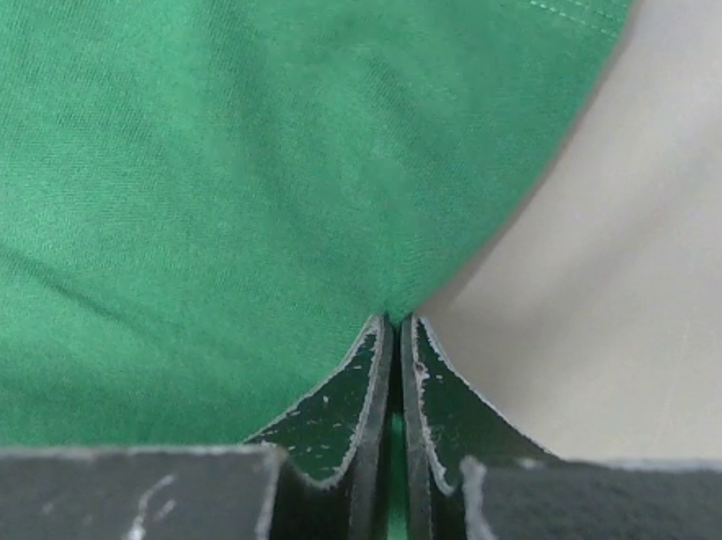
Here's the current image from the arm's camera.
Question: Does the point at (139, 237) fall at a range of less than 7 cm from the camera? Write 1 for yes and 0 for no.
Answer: 0

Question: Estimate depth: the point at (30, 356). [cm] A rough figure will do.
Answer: Approximately 15 cm

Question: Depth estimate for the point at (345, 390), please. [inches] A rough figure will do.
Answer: Approximately 4 in

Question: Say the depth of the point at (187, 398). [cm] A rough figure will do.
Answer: Approximately 15 cm

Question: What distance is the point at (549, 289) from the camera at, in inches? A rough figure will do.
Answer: Approximately 6 in

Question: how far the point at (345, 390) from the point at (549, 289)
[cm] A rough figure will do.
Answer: Approximately 7 cm

